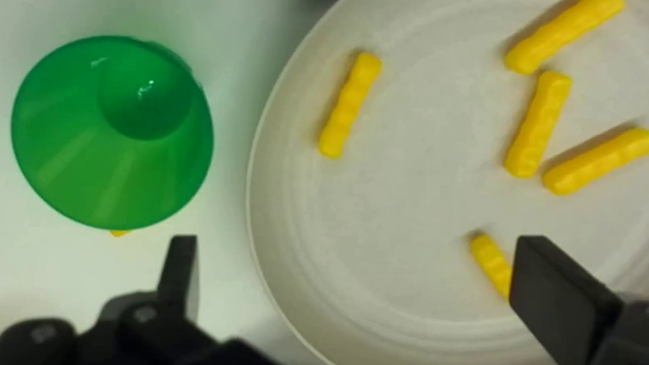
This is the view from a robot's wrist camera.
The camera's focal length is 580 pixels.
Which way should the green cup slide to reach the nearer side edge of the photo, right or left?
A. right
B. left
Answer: B
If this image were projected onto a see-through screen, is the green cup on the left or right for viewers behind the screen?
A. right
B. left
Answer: A
